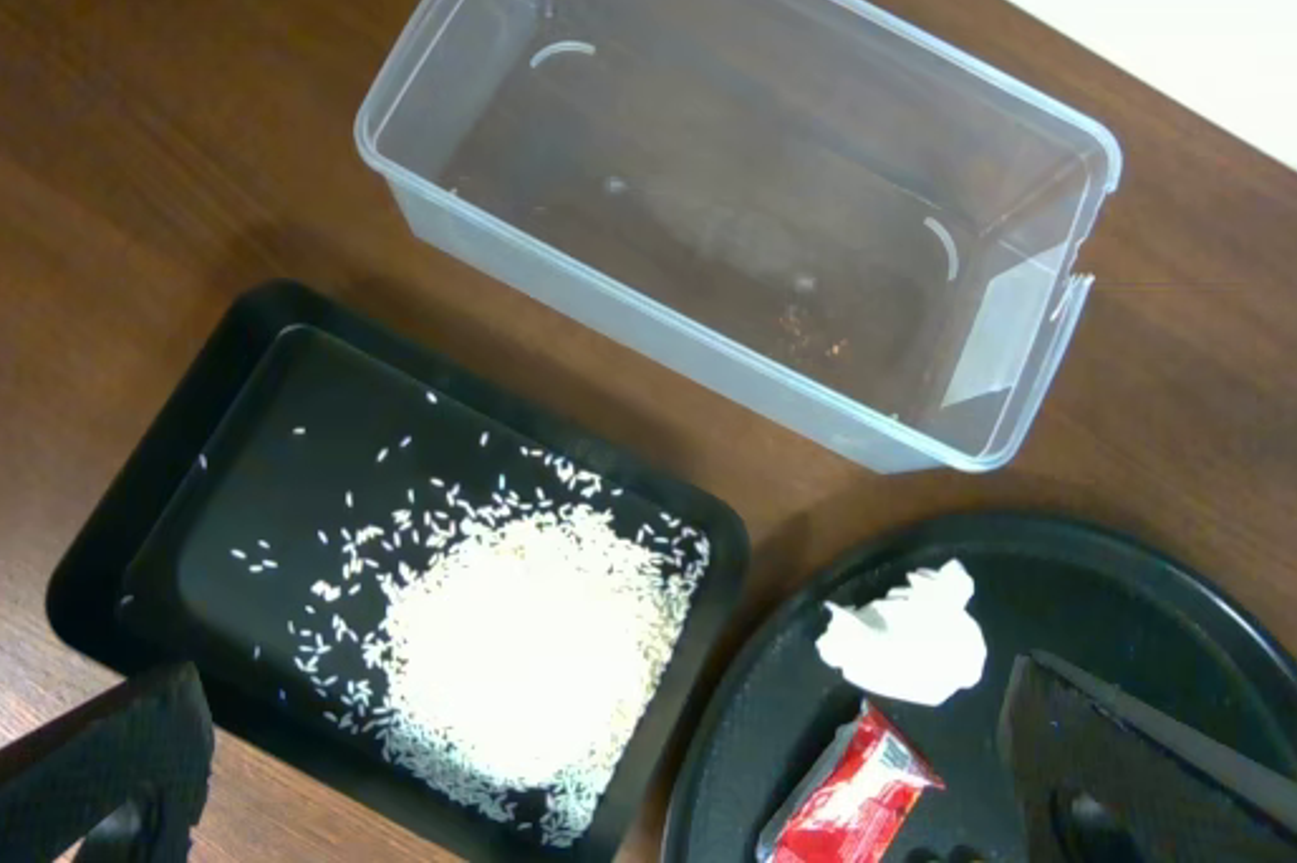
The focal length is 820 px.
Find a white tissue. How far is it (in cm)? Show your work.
Location: (904, 647)
Opposite edges: (839, 670), (973, 620)
Span in the image = √((973 − 839)² + (670 − 620)²) = 143 px
True span ≈ 6.6 cm
Depth = focal length × true span ÷ span in the image = 820 × 6.6 ÷ 143 = 37.8 cm
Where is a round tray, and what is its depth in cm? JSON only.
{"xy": [1083, 596], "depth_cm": 43.2}
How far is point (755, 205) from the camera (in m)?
0.465
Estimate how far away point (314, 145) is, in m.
0.447
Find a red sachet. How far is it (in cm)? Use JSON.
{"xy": [839, 821], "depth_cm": 38.3}
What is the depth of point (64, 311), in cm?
41.3
